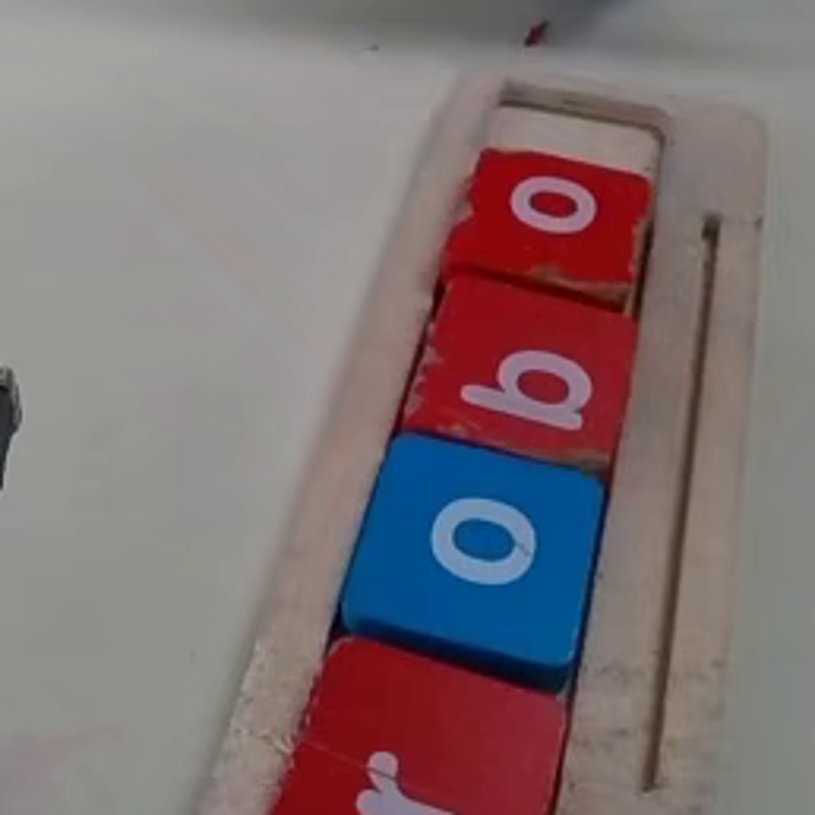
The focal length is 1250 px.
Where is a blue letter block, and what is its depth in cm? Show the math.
Location: (472, 567)
Endpoints: (365, 524), (590, 588)
Size in pixels = sqrt((590 - 365)^2 + (588 - 524)^2) = 234 px
Actual size: about 3.1 cm
Depth = focal length * actual size / size in pixels = 1250 * 3.1 / 234 = 16.6 cm
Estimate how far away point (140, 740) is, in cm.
16.0
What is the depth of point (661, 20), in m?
0.265
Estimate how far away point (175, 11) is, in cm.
26.5
